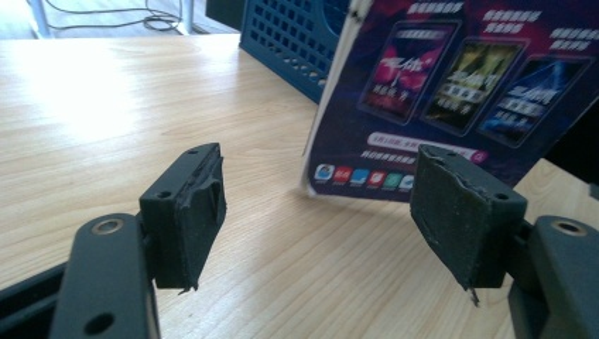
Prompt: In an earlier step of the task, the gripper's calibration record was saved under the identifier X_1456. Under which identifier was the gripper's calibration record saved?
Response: The gripper's calibration record was saved under the identifier X_1456.

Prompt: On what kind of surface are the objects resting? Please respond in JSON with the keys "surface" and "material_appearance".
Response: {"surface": "tabletop", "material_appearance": "light wood grain"}

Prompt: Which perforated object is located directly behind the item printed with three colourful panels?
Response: The blue plastic container

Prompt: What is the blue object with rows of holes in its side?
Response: It appears to be a blue plastic basket or crate with perforated sides.

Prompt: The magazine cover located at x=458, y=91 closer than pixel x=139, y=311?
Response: no

